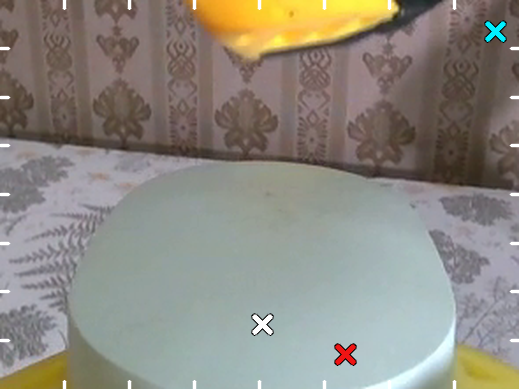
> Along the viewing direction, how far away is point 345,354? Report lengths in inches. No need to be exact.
roughly 2 inches
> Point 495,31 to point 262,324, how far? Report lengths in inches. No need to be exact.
roughly 25 inches
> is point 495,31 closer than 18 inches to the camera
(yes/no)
no
